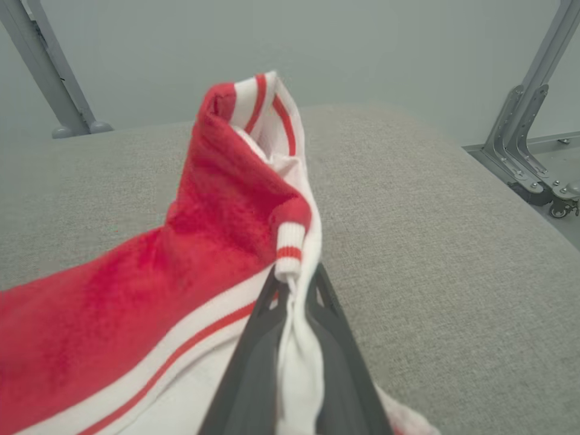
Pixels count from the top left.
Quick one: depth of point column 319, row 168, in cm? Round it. 25 cm
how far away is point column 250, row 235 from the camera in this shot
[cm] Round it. 13 cm
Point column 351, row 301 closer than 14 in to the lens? Yes
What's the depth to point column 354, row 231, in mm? 198 mm
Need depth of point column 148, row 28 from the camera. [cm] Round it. 51 cm
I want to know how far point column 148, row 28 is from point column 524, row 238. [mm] 602 mm
